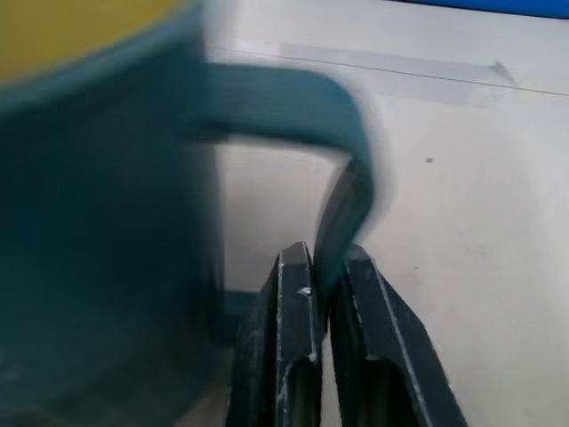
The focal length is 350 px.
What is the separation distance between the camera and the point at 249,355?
62 millimetres

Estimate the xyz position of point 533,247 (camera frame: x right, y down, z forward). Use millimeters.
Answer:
(108, 15, 147)

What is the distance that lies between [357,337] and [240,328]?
0.073ft

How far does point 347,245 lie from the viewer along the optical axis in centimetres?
7.0

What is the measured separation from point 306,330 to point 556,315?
0.381ft

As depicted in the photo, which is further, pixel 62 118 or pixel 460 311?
pixel 460 311

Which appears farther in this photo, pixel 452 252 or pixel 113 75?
pixel 452 252

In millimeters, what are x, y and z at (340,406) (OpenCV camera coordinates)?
(13, 40, 73)

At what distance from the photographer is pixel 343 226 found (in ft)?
0.227

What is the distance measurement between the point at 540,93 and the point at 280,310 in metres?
0.262

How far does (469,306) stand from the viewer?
127mm

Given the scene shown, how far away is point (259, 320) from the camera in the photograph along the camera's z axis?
0.219ft

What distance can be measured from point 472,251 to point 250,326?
0.378 ft

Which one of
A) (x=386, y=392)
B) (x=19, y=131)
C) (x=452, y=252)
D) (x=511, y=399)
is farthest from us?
(x=452, y=252)

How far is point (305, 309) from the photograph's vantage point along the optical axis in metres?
0.066

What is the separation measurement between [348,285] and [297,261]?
0.041ft

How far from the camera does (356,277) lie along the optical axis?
7.1cm

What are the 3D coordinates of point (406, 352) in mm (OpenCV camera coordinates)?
(22, 24, 61)

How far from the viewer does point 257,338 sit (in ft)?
0.209

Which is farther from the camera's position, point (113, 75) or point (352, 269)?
point (352, 269)

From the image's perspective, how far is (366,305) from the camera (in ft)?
0.220

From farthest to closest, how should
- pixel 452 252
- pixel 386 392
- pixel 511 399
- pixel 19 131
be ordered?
1. pixel 452 252
2. pixel 511 399
3. pixel 386 392
4. pixel 19 131

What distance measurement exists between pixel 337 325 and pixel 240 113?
47 mm
